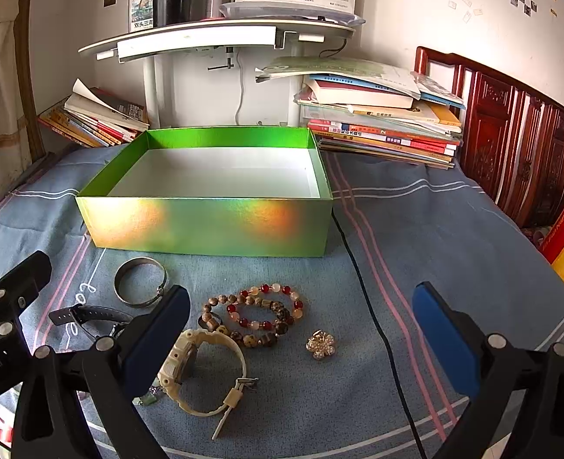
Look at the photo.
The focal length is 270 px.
[request] Quick one: the spot at pixel x=75, y=252 nearer the lens than the spot at pixel x=301, y=137? Answer yes or no.
[reply] Yes.
[request] How far is the spot at pixel x=515, y=217 beyond the spot at pixel x=292, y=285 as seen from the camera?
[reply] 55 cm.
[request] Say the depth of the spot at pixel x=395, y=340.
[reply] 20 cm.
[request] From this vantage point, how far off is the spot at pixel x=284, y=15?
[reply] 30 cm.
